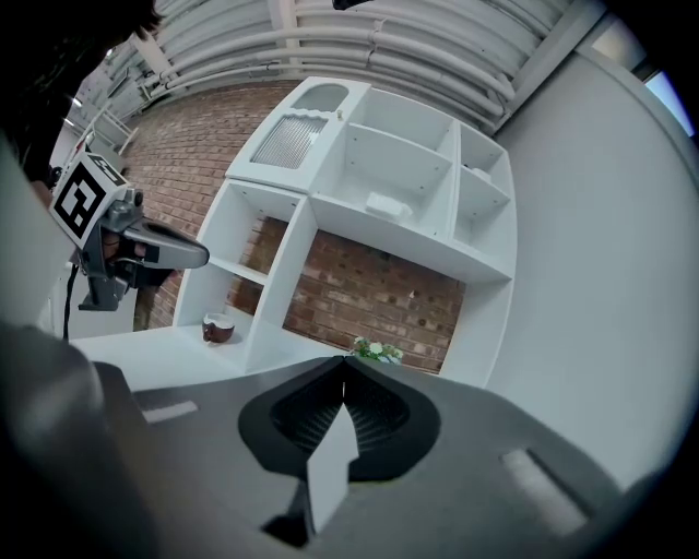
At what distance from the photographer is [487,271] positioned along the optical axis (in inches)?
17.24

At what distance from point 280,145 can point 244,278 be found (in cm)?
56.1

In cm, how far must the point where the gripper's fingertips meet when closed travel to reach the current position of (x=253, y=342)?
36.5

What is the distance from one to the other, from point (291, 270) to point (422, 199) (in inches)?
25.18

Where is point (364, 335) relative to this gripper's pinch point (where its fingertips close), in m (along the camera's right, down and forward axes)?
(0.087, 0.205, 0.578)

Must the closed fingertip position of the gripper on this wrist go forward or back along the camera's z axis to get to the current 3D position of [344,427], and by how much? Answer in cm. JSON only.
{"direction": "forward", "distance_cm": 19.5}

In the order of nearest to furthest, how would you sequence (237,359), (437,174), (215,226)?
(237,359), (215,226), (437,174)

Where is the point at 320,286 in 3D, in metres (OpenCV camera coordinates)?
(-0.108, 0.045, 0.696)

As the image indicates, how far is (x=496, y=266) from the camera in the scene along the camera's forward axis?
16.04 inches

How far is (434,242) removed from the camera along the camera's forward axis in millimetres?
422

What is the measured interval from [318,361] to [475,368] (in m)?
0.635

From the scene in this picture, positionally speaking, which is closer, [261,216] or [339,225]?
[339,225]

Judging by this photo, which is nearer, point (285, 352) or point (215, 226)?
point (215, 226)

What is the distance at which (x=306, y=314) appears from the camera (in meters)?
0.682

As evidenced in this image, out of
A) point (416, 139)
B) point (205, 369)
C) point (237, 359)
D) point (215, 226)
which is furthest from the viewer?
point (416, 139)

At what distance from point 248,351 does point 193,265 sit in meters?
0.284

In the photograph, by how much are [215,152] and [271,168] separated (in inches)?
34.11

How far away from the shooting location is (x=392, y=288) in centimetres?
70.8

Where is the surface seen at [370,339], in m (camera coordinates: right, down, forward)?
(0.109, 0.274, 0.685)

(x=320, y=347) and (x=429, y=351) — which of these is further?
(x=429, y=351)

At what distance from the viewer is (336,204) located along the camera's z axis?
410 mm

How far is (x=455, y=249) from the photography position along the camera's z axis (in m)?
0.406

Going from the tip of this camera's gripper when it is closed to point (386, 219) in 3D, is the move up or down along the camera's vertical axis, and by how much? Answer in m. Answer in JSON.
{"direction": "up", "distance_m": 0.199}

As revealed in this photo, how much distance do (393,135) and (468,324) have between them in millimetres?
747

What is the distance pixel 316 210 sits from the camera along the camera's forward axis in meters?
0.484

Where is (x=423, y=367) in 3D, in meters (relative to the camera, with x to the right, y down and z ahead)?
(0.367, 0.434, 0.681)

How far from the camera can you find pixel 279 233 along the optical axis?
2.327ft
